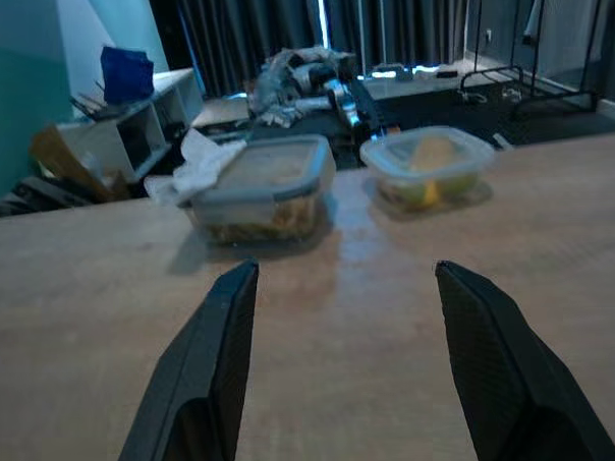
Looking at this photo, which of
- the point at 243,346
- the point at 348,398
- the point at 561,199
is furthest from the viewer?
the point at 561,199

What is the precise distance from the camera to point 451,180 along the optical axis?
1.250 ft

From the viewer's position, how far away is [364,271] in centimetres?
33.2

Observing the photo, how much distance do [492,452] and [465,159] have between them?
345 millimetres

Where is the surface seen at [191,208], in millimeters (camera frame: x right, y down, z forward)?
(-102, -20, 361)

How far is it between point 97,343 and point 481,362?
0.985ft

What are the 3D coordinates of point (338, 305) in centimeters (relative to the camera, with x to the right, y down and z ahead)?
(2.3, 5.5, 30.1)

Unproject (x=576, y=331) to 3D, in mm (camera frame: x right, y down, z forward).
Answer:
(159, 59, 245)

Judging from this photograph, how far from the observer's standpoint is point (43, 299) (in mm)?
368

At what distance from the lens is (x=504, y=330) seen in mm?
76

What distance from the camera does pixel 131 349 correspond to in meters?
0.294

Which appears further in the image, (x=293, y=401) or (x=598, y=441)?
(x=293, y=401)

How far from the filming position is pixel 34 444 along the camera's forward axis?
9.35 inches

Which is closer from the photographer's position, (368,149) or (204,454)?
(204,454)

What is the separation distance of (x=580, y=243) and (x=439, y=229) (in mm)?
105

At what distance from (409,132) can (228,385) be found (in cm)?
42.6

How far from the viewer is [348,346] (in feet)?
0.869

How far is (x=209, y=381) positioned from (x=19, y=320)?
14.33 inches

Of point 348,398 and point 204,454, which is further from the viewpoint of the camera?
point 348,398

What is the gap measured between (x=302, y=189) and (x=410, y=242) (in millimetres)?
103

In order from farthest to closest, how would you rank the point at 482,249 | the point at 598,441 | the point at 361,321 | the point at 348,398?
the point at 482,249 → the point at 361,321 → the point at 348,398 → the point at 598,441

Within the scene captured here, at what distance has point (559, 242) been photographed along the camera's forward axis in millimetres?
319

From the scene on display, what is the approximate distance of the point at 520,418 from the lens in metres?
0.068
